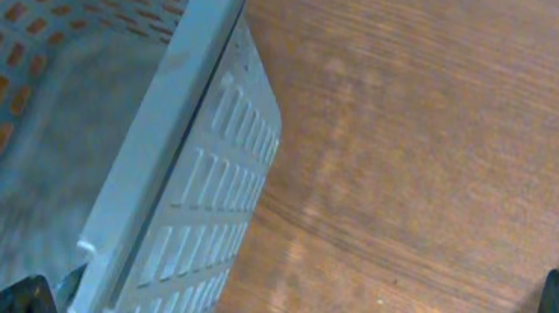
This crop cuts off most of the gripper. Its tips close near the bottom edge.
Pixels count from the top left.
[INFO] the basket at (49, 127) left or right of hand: Left.
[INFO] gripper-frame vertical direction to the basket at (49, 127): Down.
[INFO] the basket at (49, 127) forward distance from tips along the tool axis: 12.7 in.
